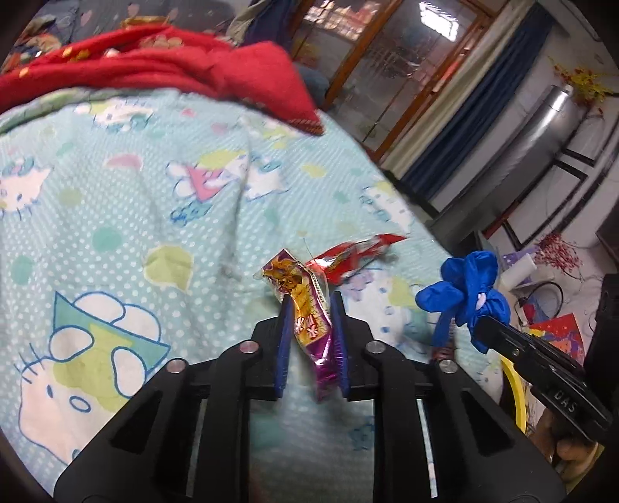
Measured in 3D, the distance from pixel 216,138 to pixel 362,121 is 2300 millimetres.
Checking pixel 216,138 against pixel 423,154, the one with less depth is pixel 216,138.
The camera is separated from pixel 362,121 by 2114 millimetres.
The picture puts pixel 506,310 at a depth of 122 millimetres.
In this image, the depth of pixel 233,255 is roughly 144 millimetres.
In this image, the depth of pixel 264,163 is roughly 230 millimetres.
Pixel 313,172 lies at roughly 270 millimetres from the camera.
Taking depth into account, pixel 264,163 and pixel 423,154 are 1863 millimetres apart.
